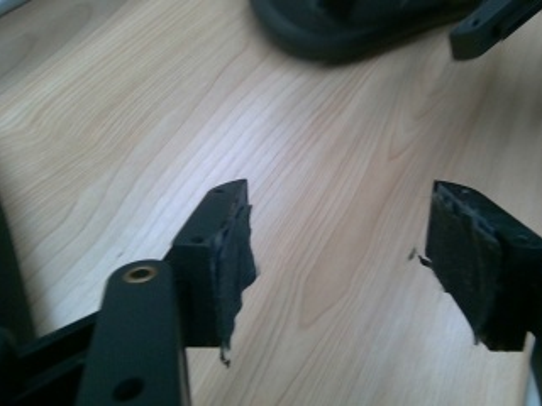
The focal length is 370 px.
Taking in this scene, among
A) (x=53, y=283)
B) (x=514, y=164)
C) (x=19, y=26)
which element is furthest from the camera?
(x=514, y=164)

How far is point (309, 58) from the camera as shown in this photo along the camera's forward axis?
26.6 cm

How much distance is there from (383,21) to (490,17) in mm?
131

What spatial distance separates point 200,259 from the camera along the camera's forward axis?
7.4 centimetres

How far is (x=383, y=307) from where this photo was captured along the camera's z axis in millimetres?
197

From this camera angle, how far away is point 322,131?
0.240 m

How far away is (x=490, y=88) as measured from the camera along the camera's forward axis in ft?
0.960

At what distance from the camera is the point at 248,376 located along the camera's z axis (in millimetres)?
171

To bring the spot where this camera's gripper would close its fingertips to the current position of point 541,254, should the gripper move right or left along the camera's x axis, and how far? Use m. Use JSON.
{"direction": "right", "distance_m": 0.032}

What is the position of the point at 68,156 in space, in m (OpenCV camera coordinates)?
(-0.106, -0.024, 0.202)

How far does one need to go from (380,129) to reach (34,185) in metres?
0.206

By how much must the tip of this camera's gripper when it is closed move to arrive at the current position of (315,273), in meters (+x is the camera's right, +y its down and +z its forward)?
(0.005, 0.036, 0.088)

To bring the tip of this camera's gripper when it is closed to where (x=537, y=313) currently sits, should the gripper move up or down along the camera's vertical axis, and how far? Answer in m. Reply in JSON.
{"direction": "down", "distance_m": 0.020}

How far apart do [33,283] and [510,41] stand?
16.32 inches

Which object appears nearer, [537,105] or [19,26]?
[19,26]

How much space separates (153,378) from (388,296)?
17.3 centimetres

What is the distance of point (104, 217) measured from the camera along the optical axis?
7.54 inches

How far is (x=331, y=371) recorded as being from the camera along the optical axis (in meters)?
0.178

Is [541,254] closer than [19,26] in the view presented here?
Yes

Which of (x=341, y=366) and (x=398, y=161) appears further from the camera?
(x=398, y=161)

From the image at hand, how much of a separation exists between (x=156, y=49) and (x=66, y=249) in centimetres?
13.7

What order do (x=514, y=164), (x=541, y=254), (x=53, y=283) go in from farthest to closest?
1. (x=514, y=164)
2. (x=53, y=283)
3. (x=541, y=254)

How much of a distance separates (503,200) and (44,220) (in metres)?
0.279

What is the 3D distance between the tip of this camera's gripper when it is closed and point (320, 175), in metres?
0.117

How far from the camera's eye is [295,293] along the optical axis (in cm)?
19.2

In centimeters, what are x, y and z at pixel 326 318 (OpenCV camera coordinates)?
(2.9, 6.0, 18.9)

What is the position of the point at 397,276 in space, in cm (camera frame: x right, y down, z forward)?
(7.3, 4.2, 20.6)
